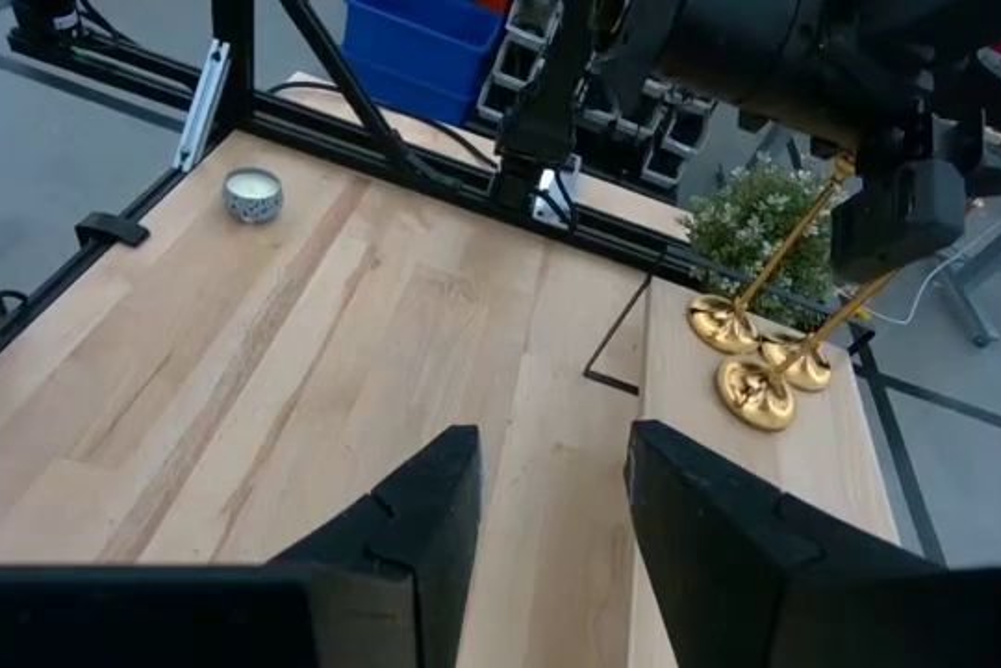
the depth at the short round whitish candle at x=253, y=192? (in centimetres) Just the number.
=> 64.1
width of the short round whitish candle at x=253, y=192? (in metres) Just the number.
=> 0.060
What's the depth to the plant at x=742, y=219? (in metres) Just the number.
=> 0.618
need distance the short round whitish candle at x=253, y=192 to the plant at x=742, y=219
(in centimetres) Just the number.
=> 51.6
